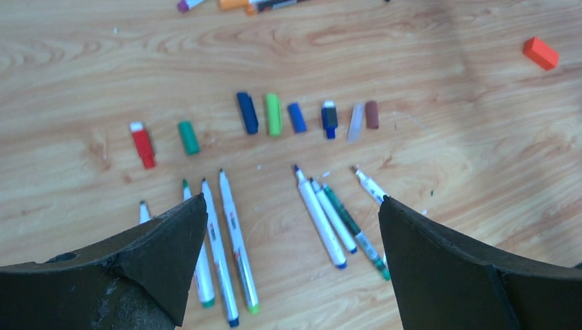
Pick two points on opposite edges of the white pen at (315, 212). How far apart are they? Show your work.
Real span: about 11.2 cm
Edges: (293, 166), (343, 268)
Span in the image = sqrt((343 - 293)^2 + (268 - 166)^2) = 114 px
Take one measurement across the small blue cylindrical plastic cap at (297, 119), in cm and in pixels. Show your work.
Real span: about 3.1 cm
Edges: (292, 103), (301, 132)
Span in the image = sqrt((301 - 292)^2 + (132 - 103)^2) = 30 px
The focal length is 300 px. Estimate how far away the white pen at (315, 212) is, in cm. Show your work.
Depth = focal length * real span / span in the image = 300 * 11.2 / 114 = 29.5 cm
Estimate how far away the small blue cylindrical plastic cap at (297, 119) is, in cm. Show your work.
Depth = focal length * real span / span in the image = 300 * 3.1 / 30 = 31.0 cm
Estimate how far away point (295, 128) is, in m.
0.30
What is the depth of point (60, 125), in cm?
24.8
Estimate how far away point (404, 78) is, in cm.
36.0
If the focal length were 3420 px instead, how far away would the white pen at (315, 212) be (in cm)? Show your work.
Depth = focal length * real span / span in the image = 3420 * 11.2 / 114 = 336.0 cm
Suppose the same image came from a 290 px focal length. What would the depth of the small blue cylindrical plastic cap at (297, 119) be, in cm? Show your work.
Depth = focal length * real span / span in the image = 290 * 3.1 / 30 = 30.0 cm
